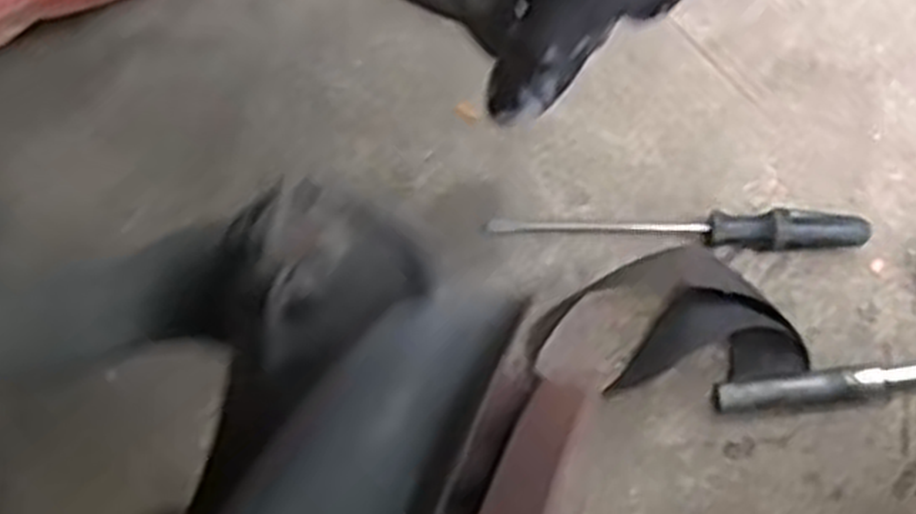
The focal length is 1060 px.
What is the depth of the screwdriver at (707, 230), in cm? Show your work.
Edges: (486, 230), (871, 230)
Physical span across the view ≈ 25.2 cm
Apparent span = 871 − 486 = 385 px
Depth = focal length × physical span / apparent span = 1060 × 25.2 / 385 = 69.4 cm
